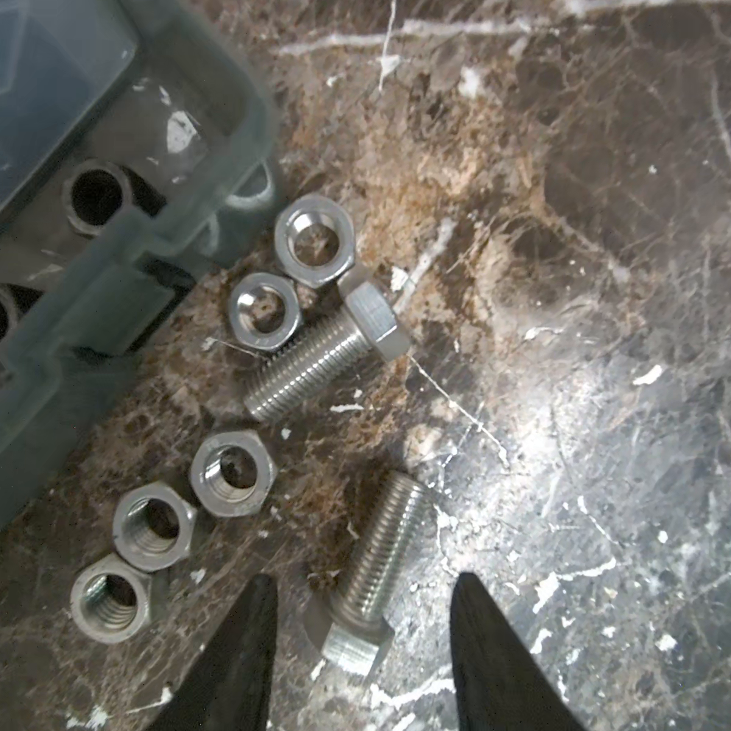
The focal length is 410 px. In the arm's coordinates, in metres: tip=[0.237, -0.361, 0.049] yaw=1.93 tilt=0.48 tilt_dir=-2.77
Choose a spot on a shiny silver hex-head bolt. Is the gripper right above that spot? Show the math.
Shiny silver hex-head bolt: at (346, 628)
Going straight down, the gripper lands at: (361, 556)
Offset right in the image ≈ -0.004 m
Offset up in the image ≈ -0.016 m
Image right, in the arm's axes = (cos(yaw), sin(yaw)) = (cos(1.93), sin(1.93)) = (-0.352, 0.936)
Image up, in the arm's axes = (-sin(yaw), cos(yaw)) = (-0.936, -0.352)
Move = offset right × image right + offset up × image up = -0.004 × (-0.352, 0.936) + (-0.016) × (-0.936, -0.352) = (0.016, 0.002) m
New position = tip + move = (0.237, -0.361) + (0.016, 0.002) = (0.253, -0.359) m
Length of the move = √(0.016² + 0.002²) = 0.016 m
Lined up (within 0.02 m)? 0.016 < 0.02, so yes
